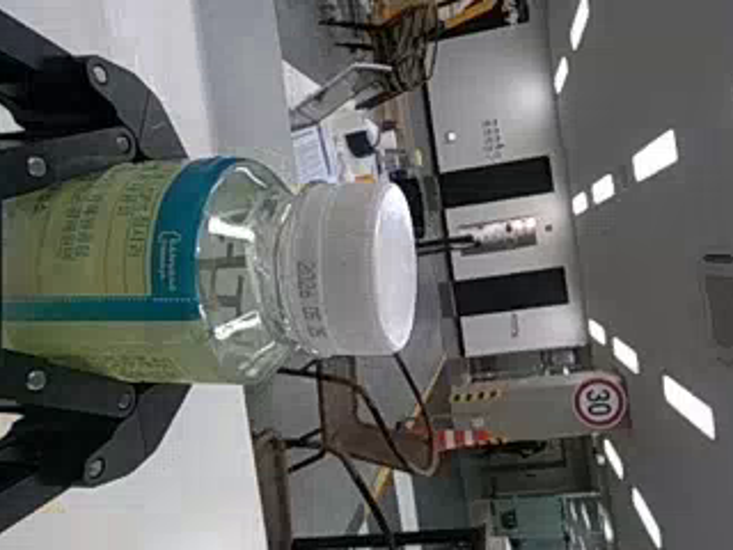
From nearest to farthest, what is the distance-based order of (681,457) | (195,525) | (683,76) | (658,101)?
(195,525)
(683,76)
(658,101)
(681,457)

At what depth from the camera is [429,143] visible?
7.649m

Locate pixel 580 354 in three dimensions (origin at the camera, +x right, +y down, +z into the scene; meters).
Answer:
(3.430, 1.267, 7.651)

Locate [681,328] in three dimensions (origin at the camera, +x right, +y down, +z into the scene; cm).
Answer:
(280.1, 48.1, 414.8)

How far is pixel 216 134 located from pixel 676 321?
472.1 cm

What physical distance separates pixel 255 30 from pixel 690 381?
15.664 feet

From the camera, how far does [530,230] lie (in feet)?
24.691

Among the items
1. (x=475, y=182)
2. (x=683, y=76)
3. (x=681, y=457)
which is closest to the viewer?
(x=683, y=76)

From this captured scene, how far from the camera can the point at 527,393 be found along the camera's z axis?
5.168 meters

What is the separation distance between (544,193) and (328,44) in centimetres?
456.7

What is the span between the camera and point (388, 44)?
400.1cm

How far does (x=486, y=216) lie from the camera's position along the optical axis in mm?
7660

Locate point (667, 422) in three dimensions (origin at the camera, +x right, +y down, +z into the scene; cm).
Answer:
(306.1, 150.8, 475.3)

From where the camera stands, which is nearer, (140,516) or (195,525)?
(140,516)

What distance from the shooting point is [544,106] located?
7.169 metres

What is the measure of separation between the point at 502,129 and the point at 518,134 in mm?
251

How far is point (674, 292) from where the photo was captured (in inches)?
164.70

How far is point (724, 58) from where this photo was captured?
2835 mm

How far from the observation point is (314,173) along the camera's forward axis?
1.158 metres

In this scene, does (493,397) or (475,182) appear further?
(475,182)

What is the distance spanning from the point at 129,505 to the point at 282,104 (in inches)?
16.12

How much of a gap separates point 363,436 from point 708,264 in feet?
10.160
